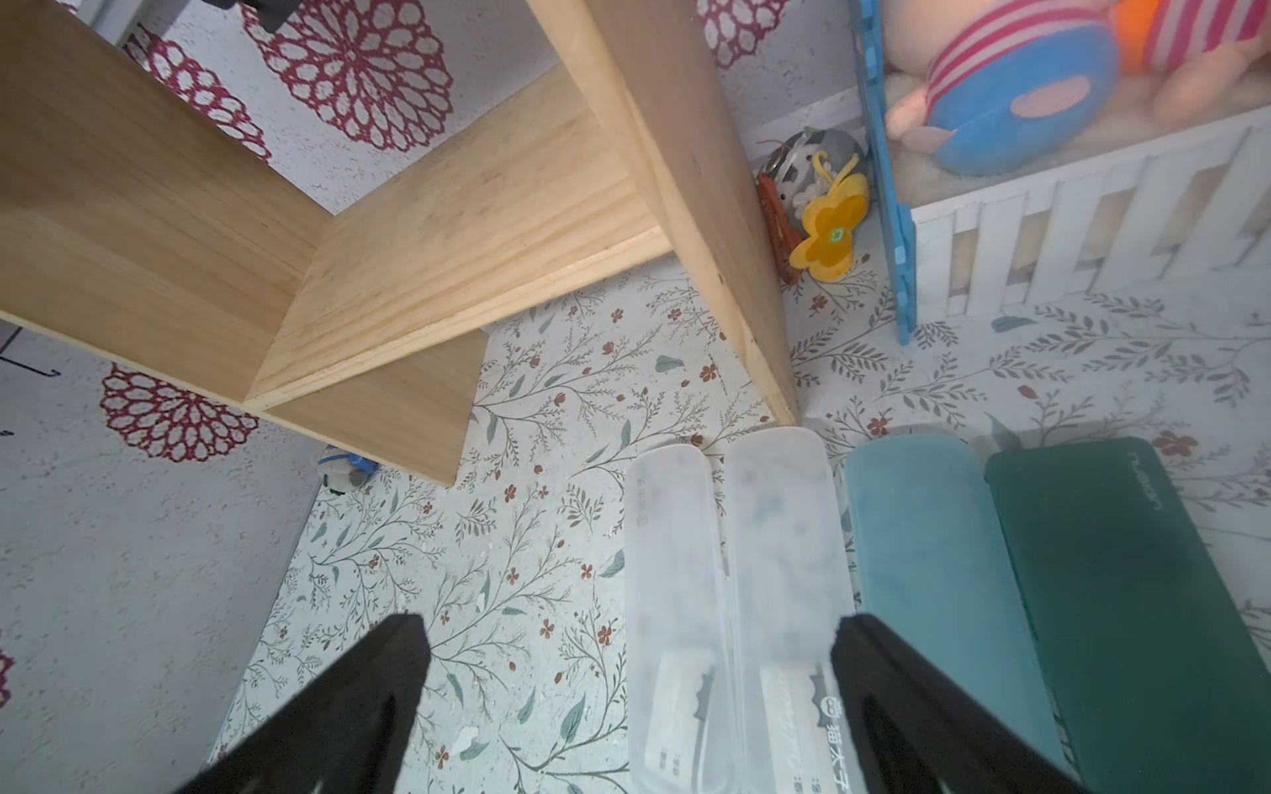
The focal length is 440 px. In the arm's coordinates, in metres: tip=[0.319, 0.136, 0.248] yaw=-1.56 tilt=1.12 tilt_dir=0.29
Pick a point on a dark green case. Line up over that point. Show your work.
Dark green case: pixel (1154, 671)
Spot straight below the gripper: (826, 681)
Gap right in the picture ≈ 0.144 m
Gap up in the picture ≈ 0.002 m
Picture right, in the arm's axes = (cos(yaw), sin(yaw)) = (cos(-1.56), sin(-1.56)) = (0.011, -1.000)
Picture up, in the arm's axes = (-sin(yaw), cos(yaw)) = (1.000, 0.011)
Move = gap right × picture right + gap up × picture up = 0.144 × (0.011, -1.000) + 0.002 × (1.000, 0.011) = (0.004, -0.144) m
Goal = tip + move = (0.319, 0.136) + (0.004, -0.144) = (0.323, -0.008) m
Distance to move = √(0.004² + (-0.144)²) = 0.144 m
Lined up to begin with (within 0.02 m)? 0.144 ≥ 0.02, so no
